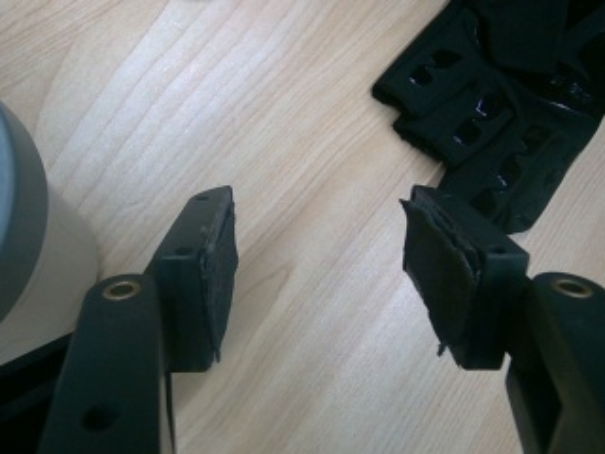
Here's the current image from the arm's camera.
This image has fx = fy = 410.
Operator: Nearer to camera: the surface at [460, 309], or the surface at [248, 428]?
Robot: The surface at [460, 309]
Operator: How distant is the surface at [218, 165] from the surface at [517, 383]? A rough figure will do.
Robot: 14cm
Operator: Depth estimate for the surface at [218, 165], please. A rough figure will do.
Robot: 18cm
Operator: Estimate the camera's range to the surface at [76, 188]. A rough figure will do.
Robot: 16cm
Operator: Compute the depth of the surface at [312, 131] in camera coordinates. A rough figure will do.
Robot: 19cm
